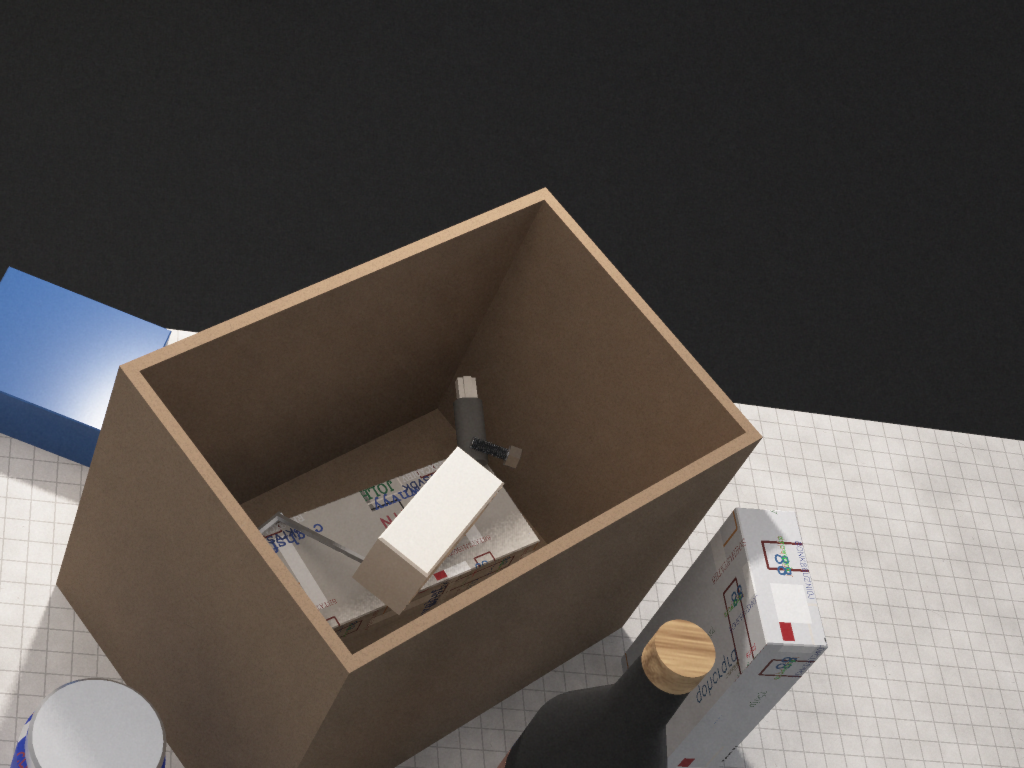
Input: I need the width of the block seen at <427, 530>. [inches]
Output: 1.3 inches.
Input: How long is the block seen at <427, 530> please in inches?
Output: 3.7 inches.
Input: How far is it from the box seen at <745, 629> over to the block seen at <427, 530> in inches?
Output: 7.4 inches.
